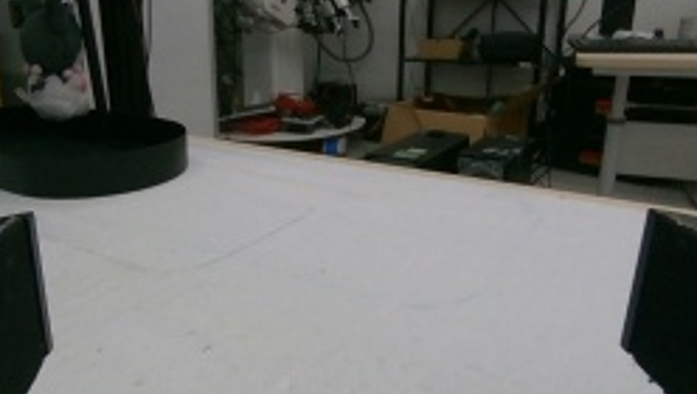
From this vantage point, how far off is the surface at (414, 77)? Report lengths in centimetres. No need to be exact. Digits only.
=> 340
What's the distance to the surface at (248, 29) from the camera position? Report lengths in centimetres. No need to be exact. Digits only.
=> 272
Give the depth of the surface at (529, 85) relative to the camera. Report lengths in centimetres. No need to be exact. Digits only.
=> 296
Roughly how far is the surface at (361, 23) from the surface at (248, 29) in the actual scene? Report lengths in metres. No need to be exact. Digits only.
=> 0.84
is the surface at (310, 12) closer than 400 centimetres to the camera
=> yep
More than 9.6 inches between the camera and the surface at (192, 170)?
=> yep
